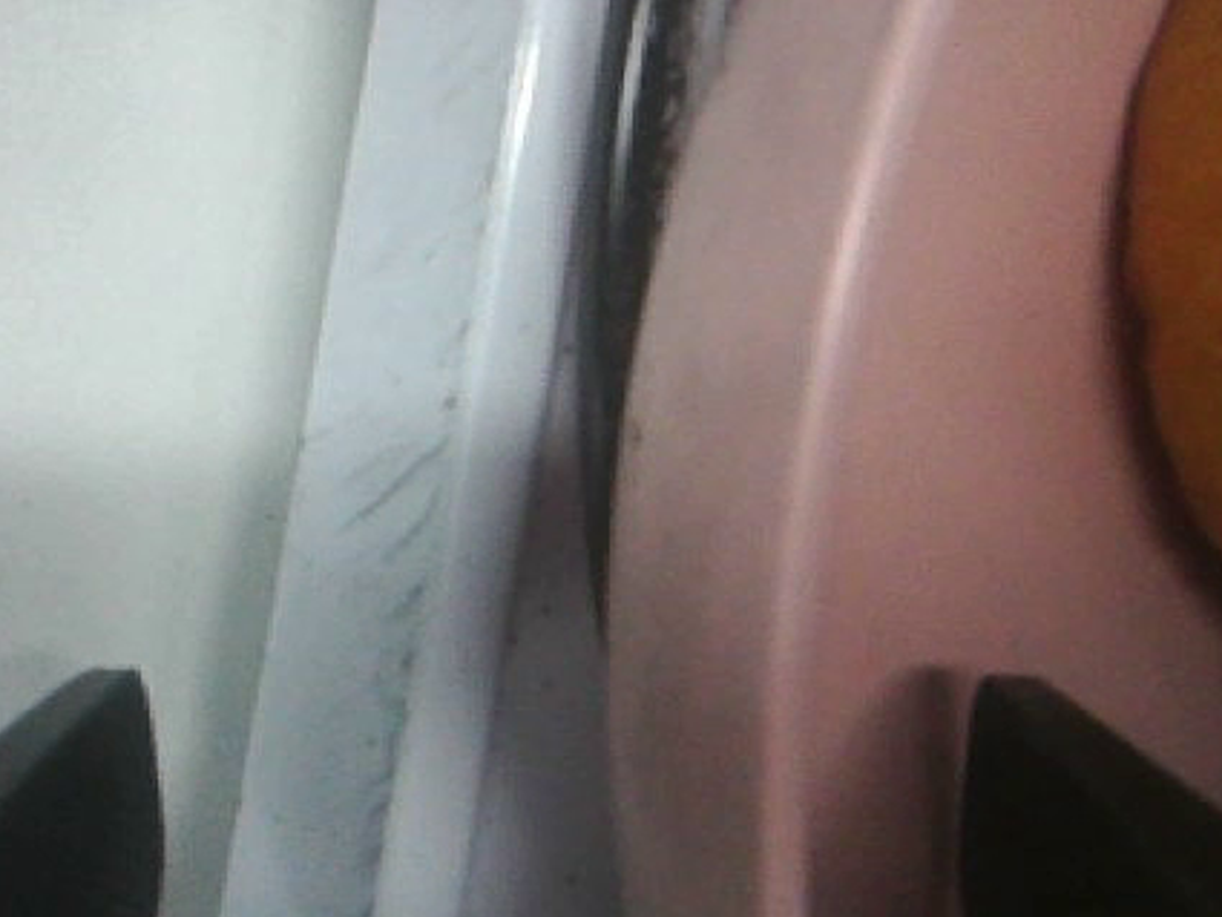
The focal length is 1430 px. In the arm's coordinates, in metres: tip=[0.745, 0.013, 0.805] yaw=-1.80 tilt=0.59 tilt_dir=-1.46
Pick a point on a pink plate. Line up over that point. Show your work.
Pink plate: pixel (898, 492)
Where the gripper would land: (544, 761)
Offset right in the picture ≈ 0.031 m
Offset up in the picture ≈ 0.022 m
Picture right, in the arm's axes = (cos(yaw), sin(yaw)) = (cos(-1.80), sin(-1.80)) = (-0.227, -0.974)
Picture up, in the arm's axes = (-sin(yaw), cos(yaw)) = (0.974, -0.227)
Move = offset right * picture right + offset up * picture up = 0.031 * (-0.227, -0.974) + 0.022 * (0.974, -0.227) = (0.014, -0.035) m
New position = tip + move = (0.745, 0.013) + (0.014, -0.035) = (0.759, -0.022) m
Length of the move = sqrt(0.014^2 + (-0.035)^2) = 0.038 m
Already lined up (within 0.02 m)? 0.038 >= 0.02, so no
